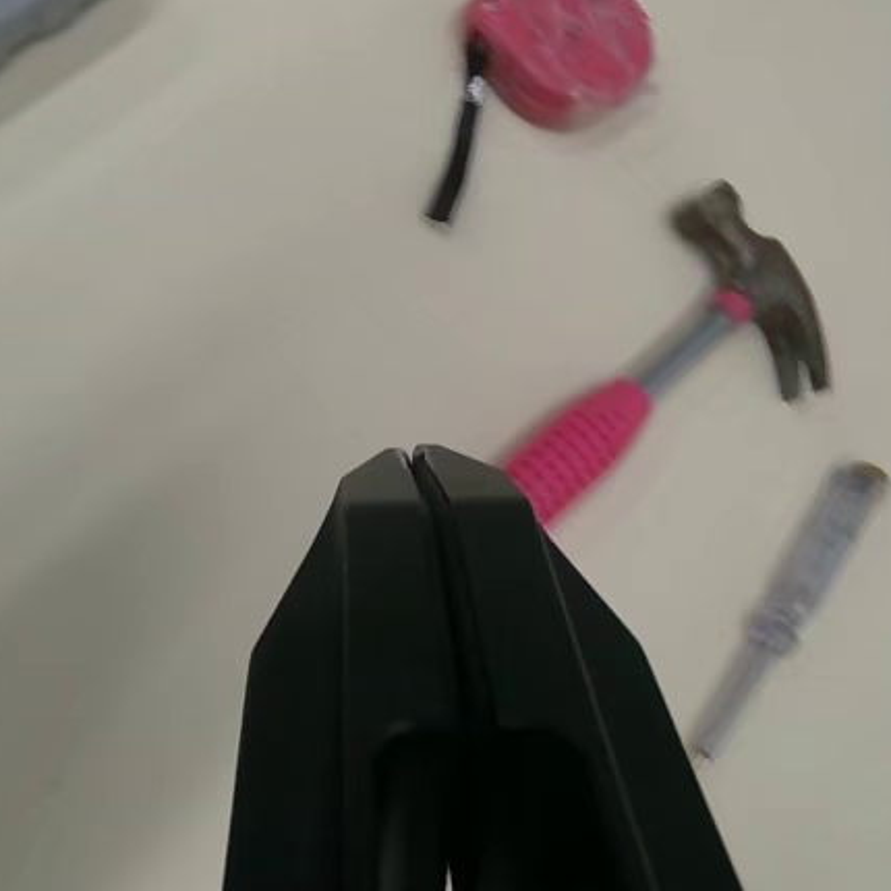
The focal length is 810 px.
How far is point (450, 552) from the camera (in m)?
0.071
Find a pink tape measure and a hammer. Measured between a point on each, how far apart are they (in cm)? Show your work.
Pink tape measure: pixel (554, 30), depth ~ 26.2 cm
Hammer: pixel (761, 289), depth ~ 26.2 cm
Offset across the image ~ 10.8 cm
Depth offset = 26.2 - 26.2 = 0.0 cm
Distance = sqrt(offset across the image**2 + depth offset**2) = sqrt(10.8**2 + 0.0**2) = 10.8 cm
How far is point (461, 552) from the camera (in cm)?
7.0
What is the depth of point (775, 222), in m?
0.286
